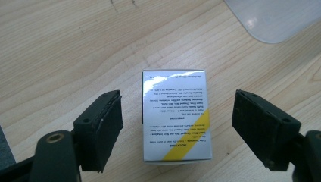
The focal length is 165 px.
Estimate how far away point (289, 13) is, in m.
0.18
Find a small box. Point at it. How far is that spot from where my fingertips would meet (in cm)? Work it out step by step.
Where the fingertips would meet: at (174, 101), depth ≈ 11.4 cm
Small box: at (175, 114), depth ≈ 11.0 cm
Forward = object depth − fingertip depth = 11.0 − 11.4 = -0.4 cm
Right of the fingertips ≈ 0.1 cm
Down from the fingertips ≈ 0.8 cm
Distance = √(forward² + right² + down²) = √((-0.4)² + 0.1² + 0.8²) = 0.9 cm
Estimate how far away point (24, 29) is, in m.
0.17
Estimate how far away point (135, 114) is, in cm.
15.6
